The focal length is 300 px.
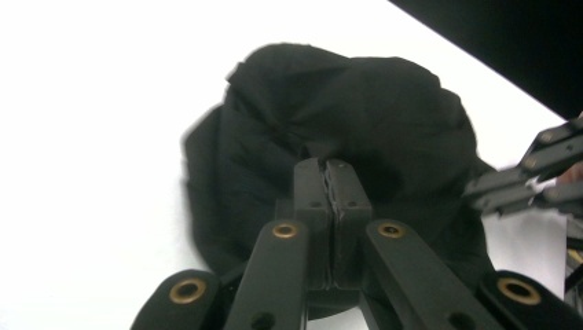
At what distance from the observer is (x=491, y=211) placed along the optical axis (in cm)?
19.6

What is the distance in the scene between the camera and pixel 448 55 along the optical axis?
0.412m

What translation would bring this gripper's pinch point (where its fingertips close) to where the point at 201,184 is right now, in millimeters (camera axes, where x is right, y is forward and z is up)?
(-62, 59, -4)

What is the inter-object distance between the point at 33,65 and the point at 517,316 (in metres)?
0.267

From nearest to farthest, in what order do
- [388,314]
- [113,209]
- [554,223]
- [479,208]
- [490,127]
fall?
[388,314] < [113,209] < [479,208] < [554,223] < [490,127]

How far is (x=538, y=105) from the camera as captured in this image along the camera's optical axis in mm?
413

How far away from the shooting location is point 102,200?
0.524 ft

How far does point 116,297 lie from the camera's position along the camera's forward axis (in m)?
0.137

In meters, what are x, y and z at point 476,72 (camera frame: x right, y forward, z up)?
(0.255, 0.409, 0.129)

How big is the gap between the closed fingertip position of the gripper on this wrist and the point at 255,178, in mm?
64

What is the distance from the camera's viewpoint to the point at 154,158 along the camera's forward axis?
184mm

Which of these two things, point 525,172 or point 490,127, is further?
point 490,127

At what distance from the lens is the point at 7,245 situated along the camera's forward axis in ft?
0.444

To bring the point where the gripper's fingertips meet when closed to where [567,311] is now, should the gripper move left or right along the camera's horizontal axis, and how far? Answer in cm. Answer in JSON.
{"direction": "right", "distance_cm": 3.7}

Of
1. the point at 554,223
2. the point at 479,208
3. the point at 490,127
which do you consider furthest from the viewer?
the point at 490,127

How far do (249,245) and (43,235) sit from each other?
0.099m

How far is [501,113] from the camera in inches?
14.42

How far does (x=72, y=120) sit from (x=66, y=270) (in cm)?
9.2

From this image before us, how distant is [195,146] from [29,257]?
0.095 meters

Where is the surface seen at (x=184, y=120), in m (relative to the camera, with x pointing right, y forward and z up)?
(-0.074, 0.207, 0.031)

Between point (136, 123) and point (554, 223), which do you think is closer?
point (136, 123)

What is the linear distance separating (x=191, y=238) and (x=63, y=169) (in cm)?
8.0

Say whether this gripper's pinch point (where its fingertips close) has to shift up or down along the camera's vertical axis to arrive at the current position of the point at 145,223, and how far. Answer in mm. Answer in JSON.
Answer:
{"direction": "down", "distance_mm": 24}

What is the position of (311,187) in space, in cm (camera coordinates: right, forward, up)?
(0.6, 9.4, -0.7)

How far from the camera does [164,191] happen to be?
0.174 meters

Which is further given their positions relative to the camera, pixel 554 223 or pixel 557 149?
pixel 554 223
